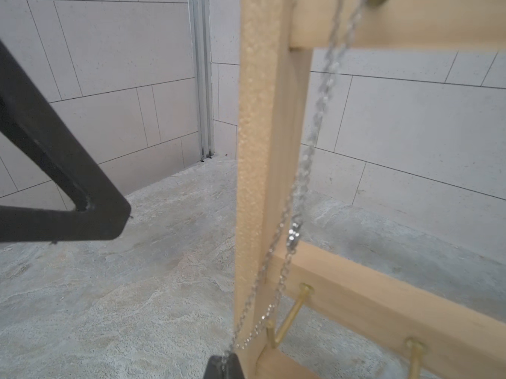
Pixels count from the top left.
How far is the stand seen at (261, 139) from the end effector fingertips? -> 0.077 metres
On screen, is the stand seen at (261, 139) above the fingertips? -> yes
